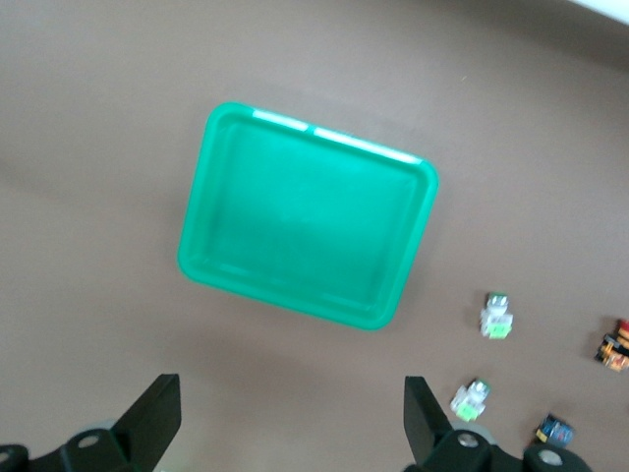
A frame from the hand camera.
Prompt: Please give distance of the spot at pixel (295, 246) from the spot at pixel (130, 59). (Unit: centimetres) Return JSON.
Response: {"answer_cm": 35.7}

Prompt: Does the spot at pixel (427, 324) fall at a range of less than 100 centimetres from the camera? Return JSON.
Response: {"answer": true}

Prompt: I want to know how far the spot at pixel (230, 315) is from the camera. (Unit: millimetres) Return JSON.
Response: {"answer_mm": 612}

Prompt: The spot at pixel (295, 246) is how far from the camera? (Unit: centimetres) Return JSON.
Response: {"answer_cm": 58.7}

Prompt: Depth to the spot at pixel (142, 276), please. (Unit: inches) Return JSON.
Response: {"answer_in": 23.7}

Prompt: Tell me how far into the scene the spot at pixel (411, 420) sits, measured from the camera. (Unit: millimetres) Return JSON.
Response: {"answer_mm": 141}

